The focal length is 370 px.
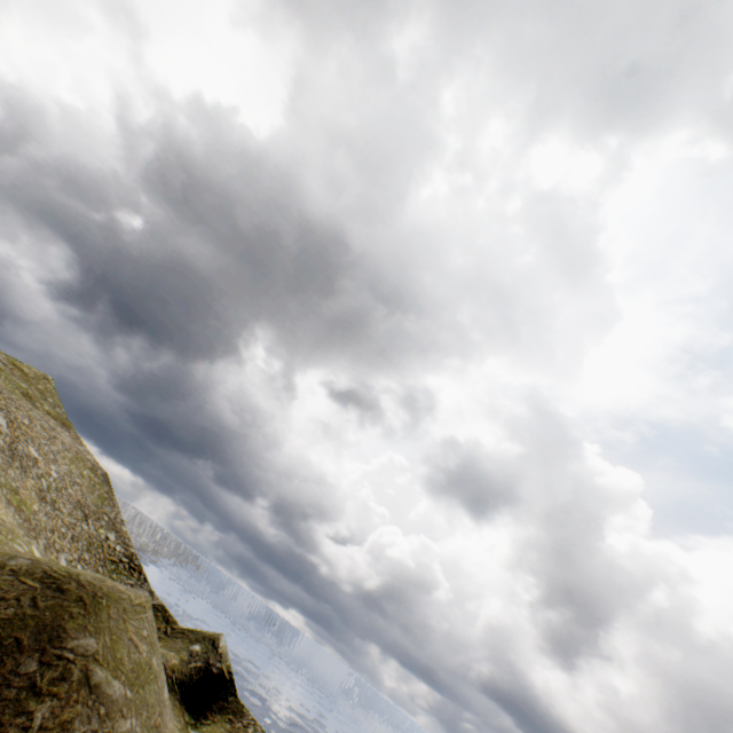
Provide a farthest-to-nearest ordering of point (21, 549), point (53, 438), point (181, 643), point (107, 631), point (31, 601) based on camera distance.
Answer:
1. point (53, 438)
2. point (181, 643)
3. point (21, 549)
4. point (107, 631)
5. point (31, 601)

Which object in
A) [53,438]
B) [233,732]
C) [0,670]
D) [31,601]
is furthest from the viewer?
[53,438]

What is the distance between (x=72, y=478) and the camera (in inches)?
1713

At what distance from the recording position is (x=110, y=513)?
4638 centimetres

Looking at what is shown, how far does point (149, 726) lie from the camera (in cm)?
1695

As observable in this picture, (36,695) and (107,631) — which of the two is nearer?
(36,695)

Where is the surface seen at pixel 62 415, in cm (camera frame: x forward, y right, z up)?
(6119, -5077, -813)

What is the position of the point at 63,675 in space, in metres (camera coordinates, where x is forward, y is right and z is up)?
(14.82, -12.25, -12.48)

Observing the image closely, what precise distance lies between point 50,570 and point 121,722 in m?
8.21

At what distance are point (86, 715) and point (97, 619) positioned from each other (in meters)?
4.11

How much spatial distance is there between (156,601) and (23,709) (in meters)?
31.5

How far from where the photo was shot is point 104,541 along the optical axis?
138 feet

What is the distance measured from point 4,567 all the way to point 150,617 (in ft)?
24.9

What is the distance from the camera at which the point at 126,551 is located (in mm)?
43406

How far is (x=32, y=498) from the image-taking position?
34.3 metres

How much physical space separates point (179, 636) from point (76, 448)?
102ft

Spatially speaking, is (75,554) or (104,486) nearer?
(75,554)

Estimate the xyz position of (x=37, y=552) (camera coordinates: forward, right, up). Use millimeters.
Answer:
(30906, -27767, -15695)

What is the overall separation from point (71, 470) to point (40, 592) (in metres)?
34.2

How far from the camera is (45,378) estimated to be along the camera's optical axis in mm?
66688

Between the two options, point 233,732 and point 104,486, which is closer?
point 233,732

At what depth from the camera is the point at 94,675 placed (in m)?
15.6

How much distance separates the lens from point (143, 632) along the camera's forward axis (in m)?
19.6
